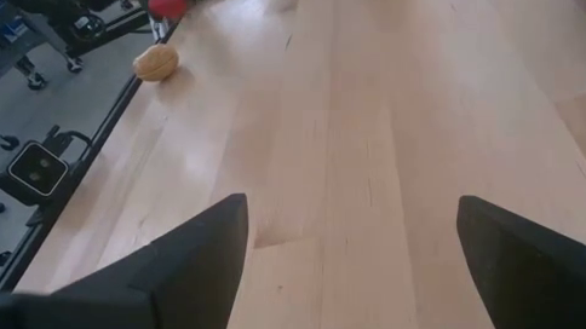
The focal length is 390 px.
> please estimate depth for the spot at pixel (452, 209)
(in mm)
Approximately 199 mm.
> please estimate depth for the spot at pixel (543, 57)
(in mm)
Approximately 246 mm.
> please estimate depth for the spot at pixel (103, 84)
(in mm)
Approximately 3258 mm.
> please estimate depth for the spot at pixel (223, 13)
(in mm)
Approximately 599 mm.
